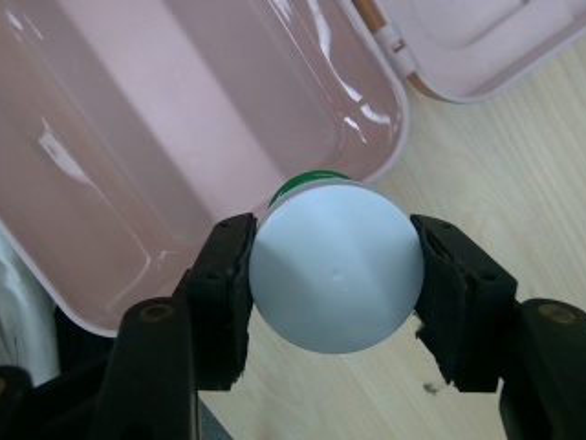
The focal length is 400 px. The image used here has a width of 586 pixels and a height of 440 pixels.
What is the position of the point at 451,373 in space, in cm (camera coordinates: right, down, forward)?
(3.1, 3.0, 7.7)

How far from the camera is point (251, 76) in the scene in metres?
0.27

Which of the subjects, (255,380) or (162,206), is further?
(255,380)

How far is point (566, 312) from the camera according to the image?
0.219ft

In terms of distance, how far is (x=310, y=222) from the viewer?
8.7 cm

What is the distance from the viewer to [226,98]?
26.8 centimetres

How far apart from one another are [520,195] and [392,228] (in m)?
0.25

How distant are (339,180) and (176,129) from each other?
207 millimetres

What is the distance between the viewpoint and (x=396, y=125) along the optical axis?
0.509ft

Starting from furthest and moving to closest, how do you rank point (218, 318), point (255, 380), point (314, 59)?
1. point (255, 380)
2. point (314, 59)
3. point (218, 318)

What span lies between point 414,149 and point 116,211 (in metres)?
0.21

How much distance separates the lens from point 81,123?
0.27 metres

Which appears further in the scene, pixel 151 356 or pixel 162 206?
pixel 162 206

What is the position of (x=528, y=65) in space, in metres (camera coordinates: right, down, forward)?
(0.096, -0.063, 0.160)

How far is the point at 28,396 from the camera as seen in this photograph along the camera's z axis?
55 mm

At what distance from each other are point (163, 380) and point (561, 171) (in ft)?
1.05

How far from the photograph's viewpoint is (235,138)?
0.27 meters

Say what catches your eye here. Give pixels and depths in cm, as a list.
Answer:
- table [568, 184]: 28.7 cm
- grey-capped bottle [334, 275]: 8.9 cm
- pink box [136, 118]: 26.8 cm
